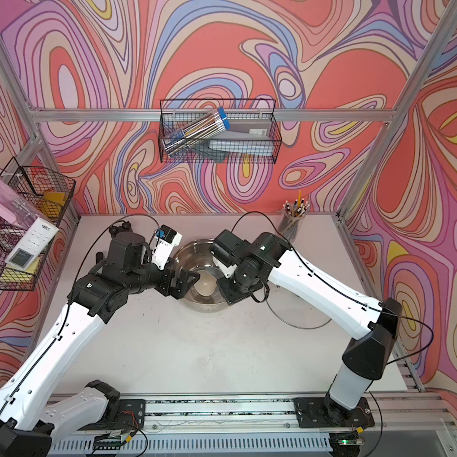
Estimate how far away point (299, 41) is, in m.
0.788
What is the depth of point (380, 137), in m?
0.978
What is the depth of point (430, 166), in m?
0.793
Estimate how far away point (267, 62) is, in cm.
82.6
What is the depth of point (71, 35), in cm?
76.5
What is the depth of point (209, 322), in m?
0.918
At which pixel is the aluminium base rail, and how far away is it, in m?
(280, 425), 0.745 m
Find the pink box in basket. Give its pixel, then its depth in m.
(7, 202), 0.720 m
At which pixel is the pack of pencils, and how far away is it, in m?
(205, 127), 0.798 m
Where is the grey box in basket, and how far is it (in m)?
(244, 136), 0.894 m
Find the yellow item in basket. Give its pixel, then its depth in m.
(52, 202), 0.789 m
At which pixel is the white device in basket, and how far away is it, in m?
(29, 249), 0.704 m
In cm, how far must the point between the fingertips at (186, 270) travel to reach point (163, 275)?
10.4
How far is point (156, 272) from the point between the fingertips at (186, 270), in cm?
11.5
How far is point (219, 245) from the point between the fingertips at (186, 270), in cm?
14.2
